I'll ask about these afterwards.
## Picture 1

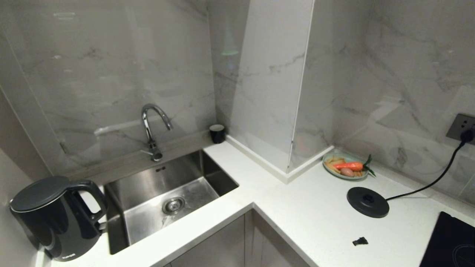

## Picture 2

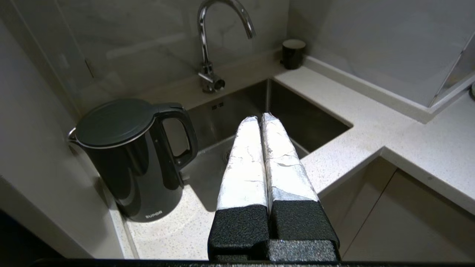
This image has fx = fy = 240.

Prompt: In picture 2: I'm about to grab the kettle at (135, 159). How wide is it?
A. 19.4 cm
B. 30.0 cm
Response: A

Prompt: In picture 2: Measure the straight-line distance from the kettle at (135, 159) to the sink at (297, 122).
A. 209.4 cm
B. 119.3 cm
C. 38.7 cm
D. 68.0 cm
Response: D

